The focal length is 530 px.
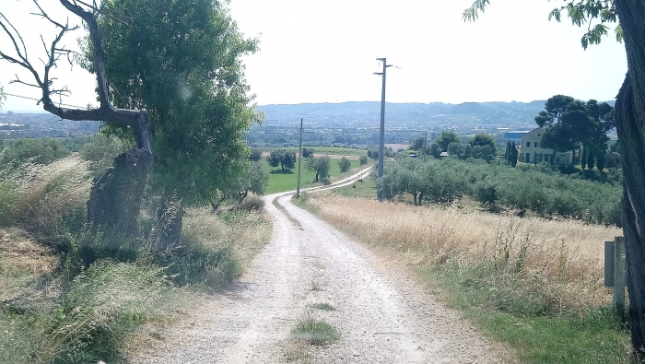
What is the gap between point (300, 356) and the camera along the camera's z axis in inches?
226

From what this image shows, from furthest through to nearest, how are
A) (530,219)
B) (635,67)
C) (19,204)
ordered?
(530,219)
(19,204)
(635,67)

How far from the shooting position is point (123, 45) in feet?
36.6

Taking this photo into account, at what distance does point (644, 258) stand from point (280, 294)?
581 cm

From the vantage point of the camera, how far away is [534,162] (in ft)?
144

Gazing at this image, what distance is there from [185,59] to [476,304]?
783 centimetres

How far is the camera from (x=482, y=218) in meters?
15.8

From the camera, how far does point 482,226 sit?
43.9 ft

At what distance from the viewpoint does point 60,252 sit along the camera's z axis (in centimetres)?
788

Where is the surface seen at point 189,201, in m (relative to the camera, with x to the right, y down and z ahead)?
(-3.04, 0.44, 12.05)

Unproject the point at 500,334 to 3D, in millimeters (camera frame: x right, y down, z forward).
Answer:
(2263, 1942, 6699)

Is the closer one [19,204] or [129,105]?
[19,204]

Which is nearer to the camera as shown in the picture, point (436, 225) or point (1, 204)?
point (1, 204)

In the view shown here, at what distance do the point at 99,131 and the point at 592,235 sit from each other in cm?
1367

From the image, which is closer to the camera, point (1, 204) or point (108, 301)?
point (108, 301)

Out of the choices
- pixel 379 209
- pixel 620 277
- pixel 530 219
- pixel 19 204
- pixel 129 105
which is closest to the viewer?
pixel 620 277

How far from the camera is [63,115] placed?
8414 mm

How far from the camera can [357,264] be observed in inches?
508

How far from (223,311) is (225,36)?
729 cm

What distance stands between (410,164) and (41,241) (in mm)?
43771

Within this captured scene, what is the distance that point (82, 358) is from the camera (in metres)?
5.00

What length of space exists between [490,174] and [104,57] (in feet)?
124

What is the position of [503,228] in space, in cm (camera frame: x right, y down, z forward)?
(409, 106, 1192)
